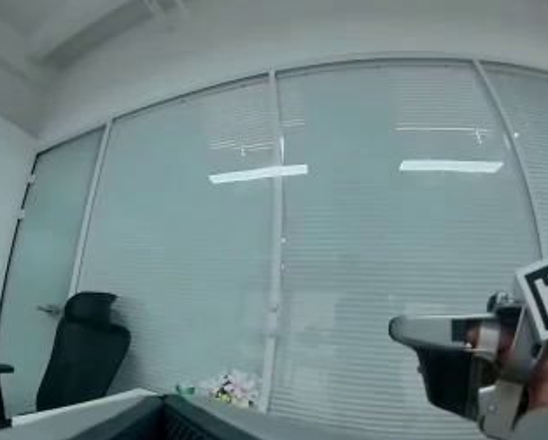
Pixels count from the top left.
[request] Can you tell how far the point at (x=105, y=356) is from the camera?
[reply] 84.5 centimetres
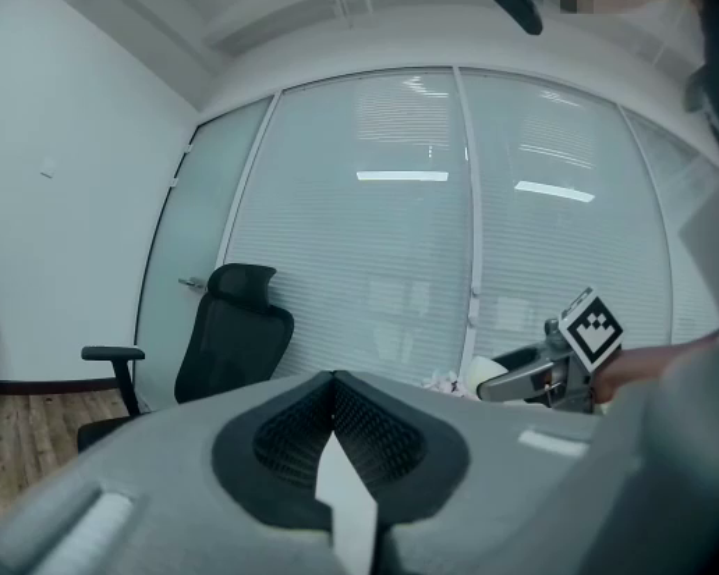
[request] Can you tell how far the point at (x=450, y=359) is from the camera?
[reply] 67.8 centimetres
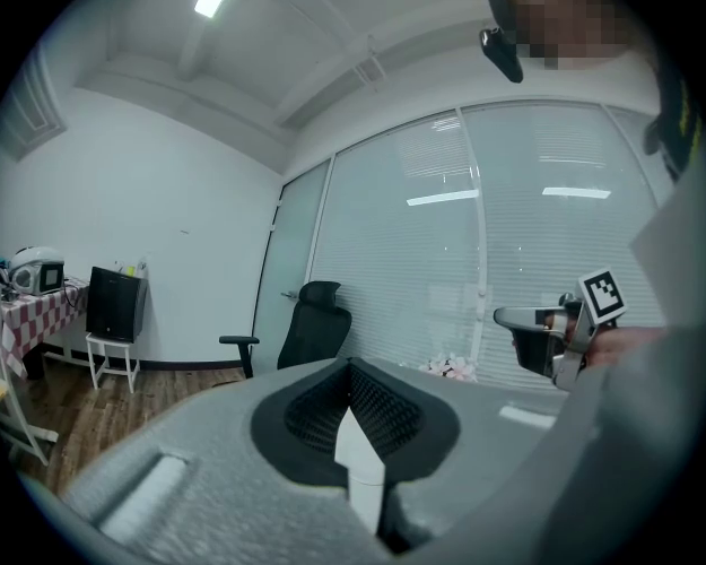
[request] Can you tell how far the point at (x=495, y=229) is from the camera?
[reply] 61.4 centimetres
